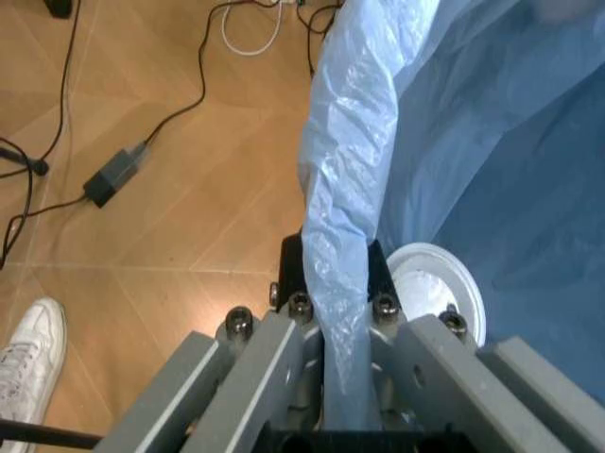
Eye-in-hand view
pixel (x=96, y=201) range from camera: 30.4 inches.
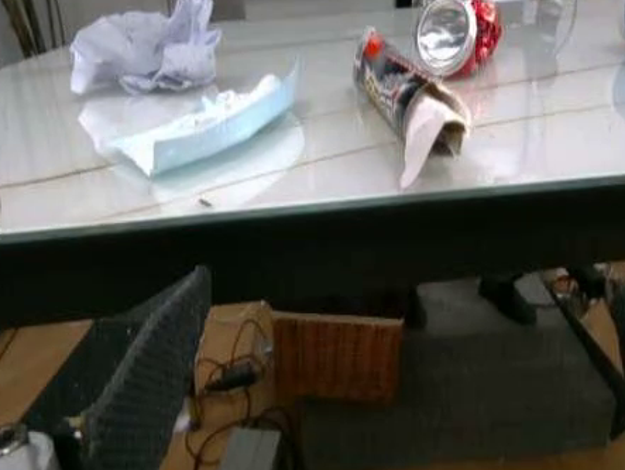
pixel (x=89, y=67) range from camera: 17.8 inches.
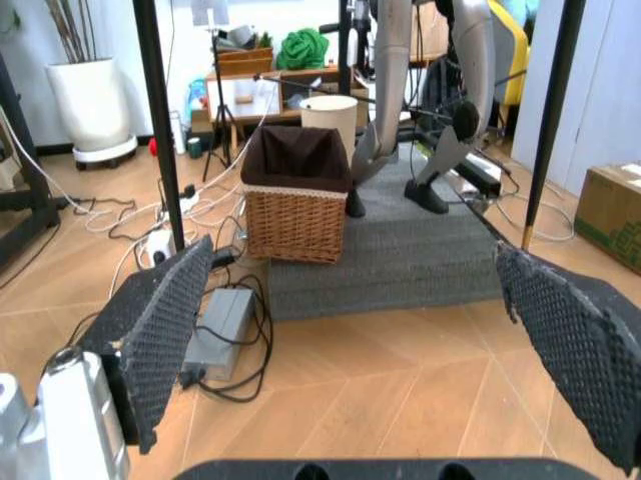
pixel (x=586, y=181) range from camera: 49.1 inches.
